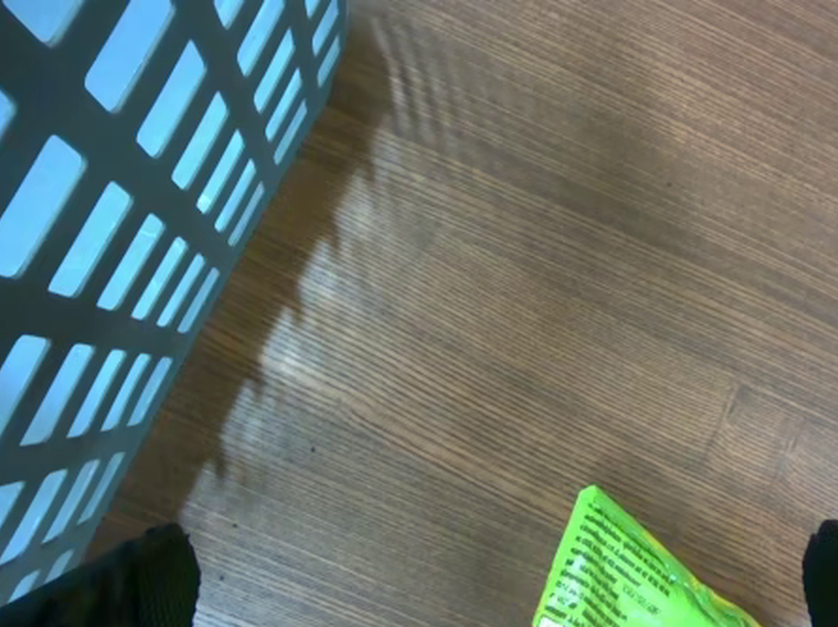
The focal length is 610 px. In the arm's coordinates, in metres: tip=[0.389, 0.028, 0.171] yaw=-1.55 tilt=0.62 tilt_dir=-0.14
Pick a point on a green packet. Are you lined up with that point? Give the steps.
Green packet: pixel (629, 620)
Where the gripper would land if lowered vertically: (454, 479)
Offset right in the image ≈ 0.072 m
Offset up in the image ≈ -0.055 m
Image right, in the arm's axes = (cos(yaw), sin(yaw)) = (cos(-1.55), sin(-1.55)) = (0.021, -1.000)
Image up, in the arm's axes = (-sin(yaw), cos(yaw)) = (1.000, 0.021)
Move = offset right × image right + offset up × image up = 0.072 × (0.021, -1.000) + (-0.055) × (1.000, 0.021) = (-0.053, -0.073) m
Target = tip + move = (0.389, 0.028) + (-0.053, -0.073) = (0.336, -0.045) m
Distance to move = √((-0.053)² + (-0.073)²) = 0.090 m
Lined up (within 0.02 m)? 0.090 ≥ 0.02, so no
